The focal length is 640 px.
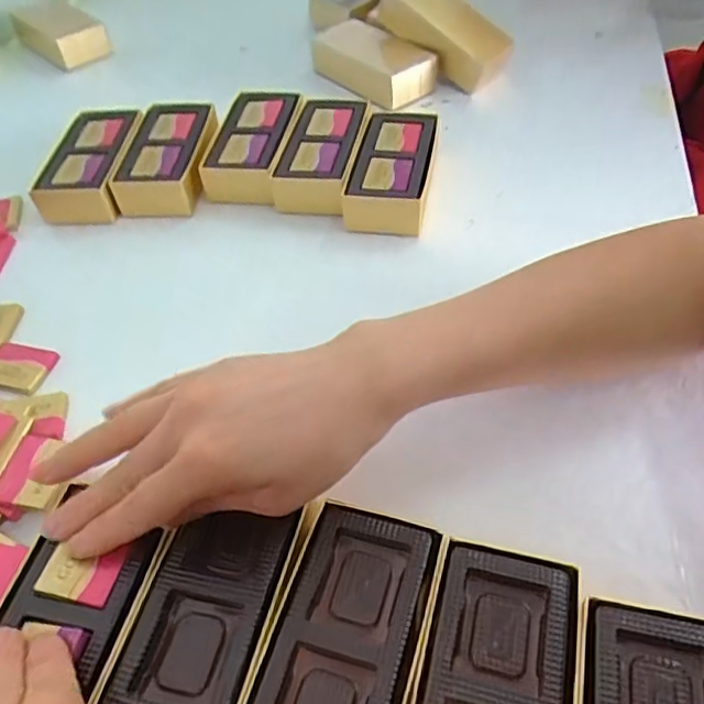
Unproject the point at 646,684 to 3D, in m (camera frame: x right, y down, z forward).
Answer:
(0.110, 0.125, 0.239)

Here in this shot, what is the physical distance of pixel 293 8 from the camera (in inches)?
33.55

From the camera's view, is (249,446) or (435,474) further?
(435,474)

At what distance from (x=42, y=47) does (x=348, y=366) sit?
0.591 m

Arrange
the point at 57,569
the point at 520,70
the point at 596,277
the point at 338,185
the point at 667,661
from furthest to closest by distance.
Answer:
the point at 520,70
the point at 338,185
the point at 596,277
the point at 57,569
the point at 667,661

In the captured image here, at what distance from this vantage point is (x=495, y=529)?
1.008 feet

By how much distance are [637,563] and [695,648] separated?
0.174 feet

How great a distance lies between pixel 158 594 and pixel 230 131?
36.1 cm

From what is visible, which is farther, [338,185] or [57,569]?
[338,185]

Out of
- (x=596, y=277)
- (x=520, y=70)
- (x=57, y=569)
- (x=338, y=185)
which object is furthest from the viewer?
(x=520, y=70)

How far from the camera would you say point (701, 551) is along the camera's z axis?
296 mm

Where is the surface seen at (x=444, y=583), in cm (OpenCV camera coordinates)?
(3.9, 9.7, 26.7)

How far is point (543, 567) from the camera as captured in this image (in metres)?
0.265

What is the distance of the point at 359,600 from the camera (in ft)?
0.876

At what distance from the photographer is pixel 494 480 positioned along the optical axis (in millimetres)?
325

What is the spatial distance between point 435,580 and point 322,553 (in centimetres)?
4.9

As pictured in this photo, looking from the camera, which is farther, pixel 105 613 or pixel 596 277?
pixel 596 277

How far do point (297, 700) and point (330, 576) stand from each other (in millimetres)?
48

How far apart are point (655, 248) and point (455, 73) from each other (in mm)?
321

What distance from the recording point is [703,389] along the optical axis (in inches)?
13.92

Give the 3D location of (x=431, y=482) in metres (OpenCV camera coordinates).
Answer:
(0.040, 0.066, 0.323)

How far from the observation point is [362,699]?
24.3 cm

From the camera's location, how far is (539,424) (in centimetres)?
34.7
